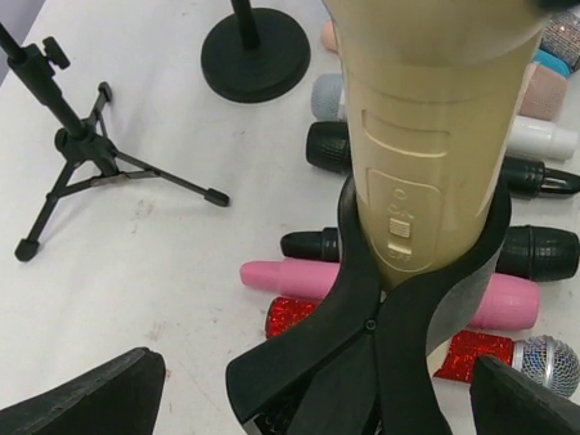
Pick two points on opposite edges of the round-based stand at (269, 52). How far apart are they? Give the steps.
Physical size ≈ 10.7 cm
Opposite edges: (203, 69), (308, 43)
Size in the image = √((308 − 203)² + (69 − 43)²) = 108 px
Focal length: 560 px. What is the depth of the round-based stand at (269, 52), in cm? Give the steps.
Distance from the camera = focal length × physical size / size in the image = 560 × 10.7 / 108 = 55.5 cm
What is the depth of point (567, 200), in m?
0.478
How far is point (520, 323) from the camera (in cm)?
41.0
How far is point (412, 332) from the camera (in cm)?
17.3
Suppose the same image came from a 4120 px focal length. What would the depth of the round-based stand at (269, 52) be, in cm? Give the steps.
Distance from the camera = focal length × physical size / size in the image = 4120 × 10.7 / 108 = 408.2 cm
